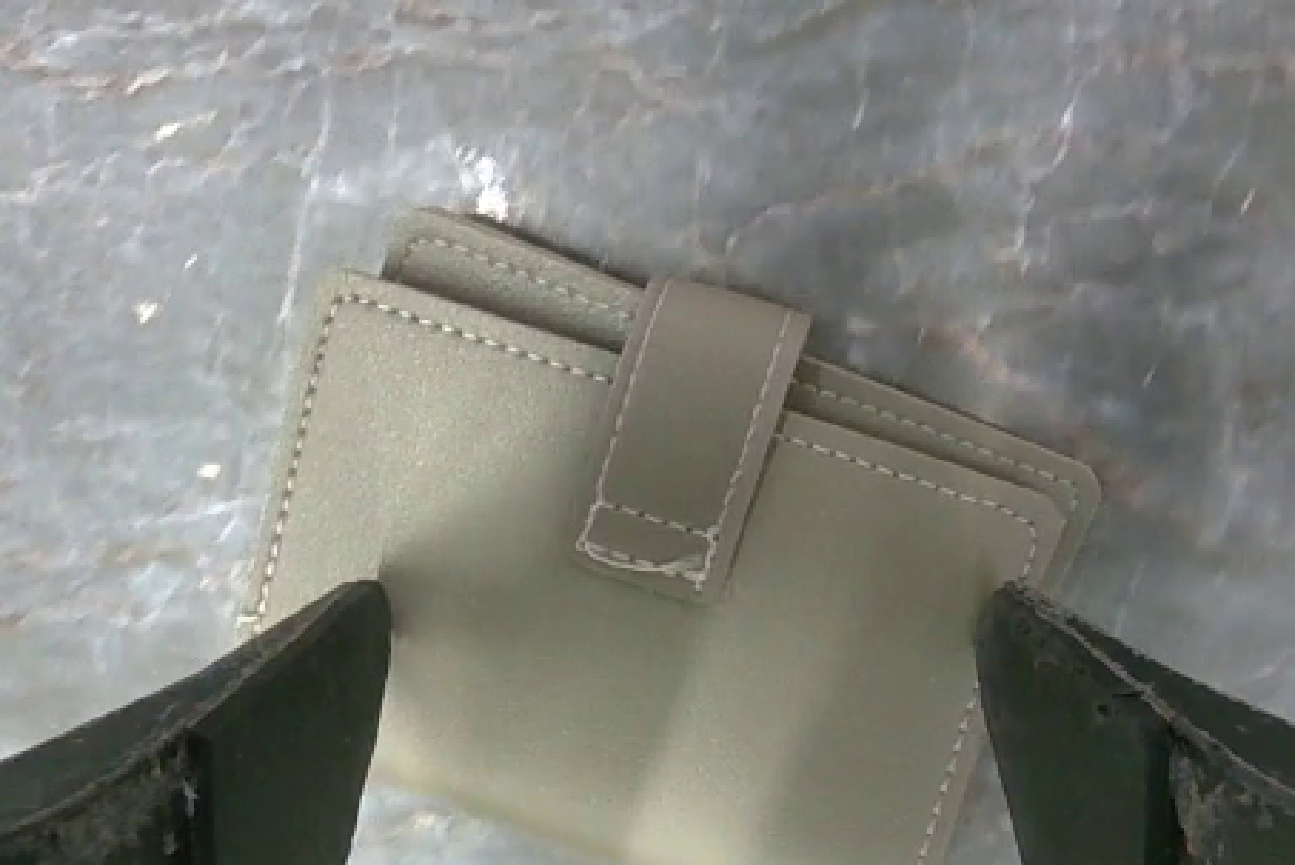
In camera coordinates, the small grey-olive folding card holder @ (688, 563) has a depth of 5.9 inches.
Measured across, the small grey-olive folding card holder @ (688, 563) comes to 4.1 inches.
